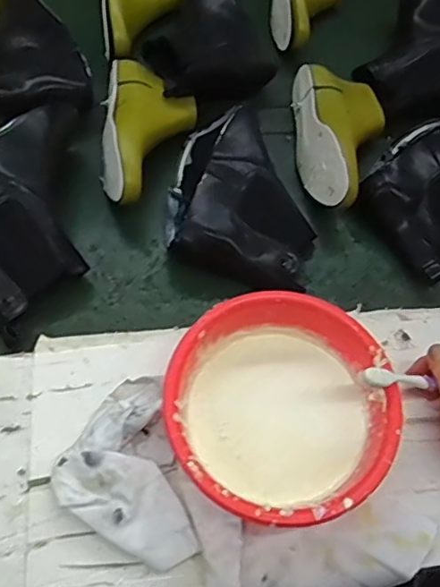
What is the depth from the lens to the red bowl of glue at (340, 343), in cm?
49.9
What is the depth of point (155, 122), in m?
0.67
